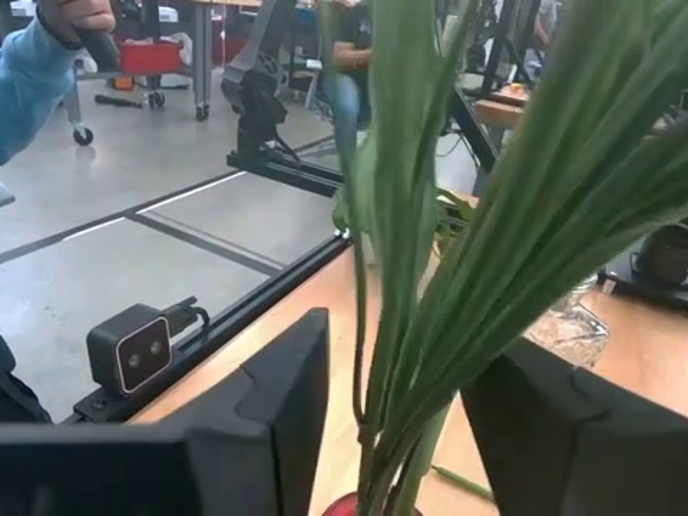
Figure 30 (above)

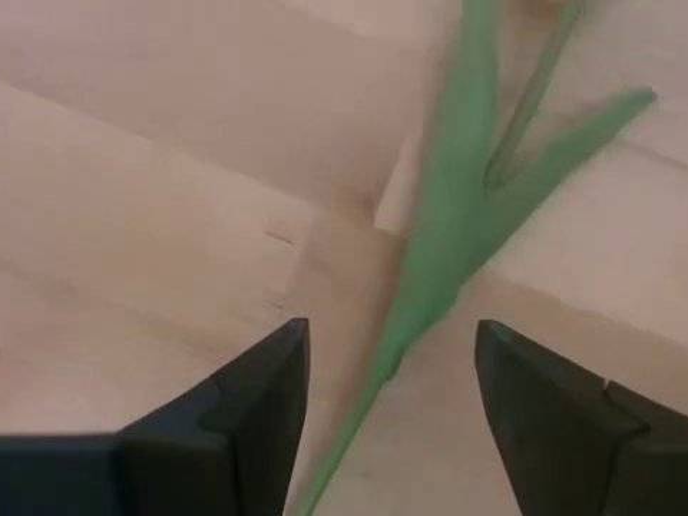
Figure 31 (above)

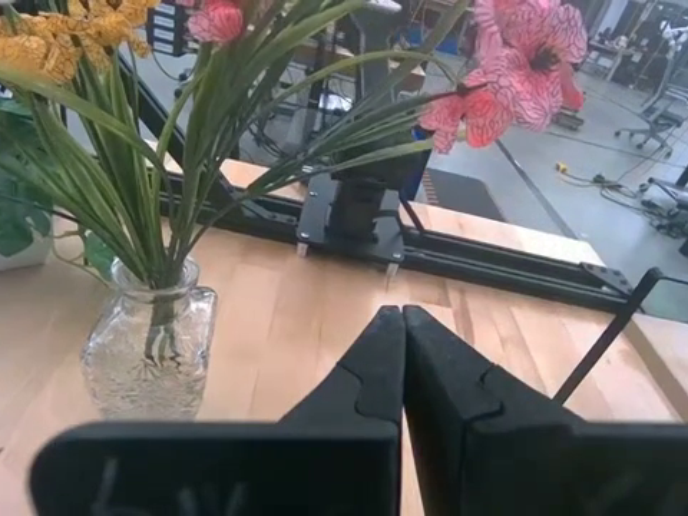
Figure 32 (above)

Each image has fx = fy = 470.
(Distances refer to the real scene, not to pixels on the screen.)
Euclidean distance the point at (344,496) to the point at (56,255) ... 0.48 m
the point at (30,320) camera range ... 0.37 m
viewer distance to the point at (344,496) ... 0.03 m
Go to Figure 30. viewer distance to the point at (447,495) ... 0.29 m
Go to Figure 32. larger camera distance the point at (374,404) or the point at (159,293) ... the point at (159,293)
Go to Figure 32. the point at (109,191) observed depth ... 0.20 m
